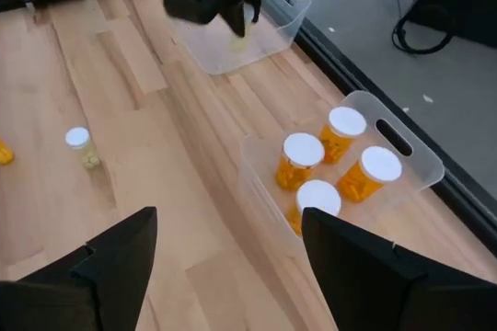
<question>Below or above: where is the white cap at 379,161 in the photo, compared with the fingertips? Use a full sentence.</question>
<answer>The white cap at 379,161 appears above the fingertips in the photo.</answer>
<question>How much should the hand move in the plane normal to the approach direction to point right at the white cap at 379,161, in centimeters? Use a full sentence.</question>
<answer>Move the gripper 18.5 centimetres to the right and 5.4 centimetres down.</answer>
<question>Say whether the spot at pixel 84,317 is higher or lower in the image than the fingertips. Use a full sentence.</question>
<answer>In the image, the spot at pixel 84,317 appears lower than the fingertips.</answer>
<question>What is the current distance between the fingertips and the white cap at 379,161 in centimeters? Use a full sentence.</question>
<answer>The gap from the gripper tips to the white cap at 379,161 is around 29.2 centimetres.</answer>
